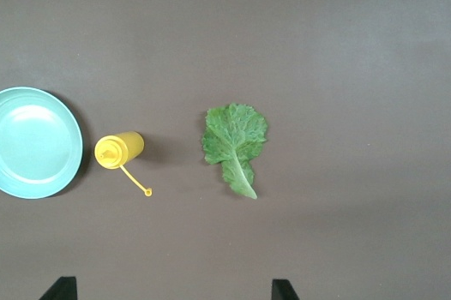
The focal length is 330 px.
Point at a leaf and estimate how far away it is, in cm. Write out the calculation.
Pixel: (234, 136)
Endpoints: (227, 181), (239, 105)
Apparent size = sqrt((239 - 227)^2 + (181 - 105)^2) = 77 px
True size: about 13.7 cm
Depth = focal length * true size / apparent size = 330 * 13.7 / 77 = 58.7 cm
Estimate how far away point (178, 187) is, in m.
0.621
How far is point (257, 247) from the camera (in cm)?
63.9
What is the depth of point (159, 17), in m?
0.569
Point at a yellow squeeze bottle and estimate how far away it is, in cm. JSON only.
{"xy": [116, 149], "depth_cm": 45.7}
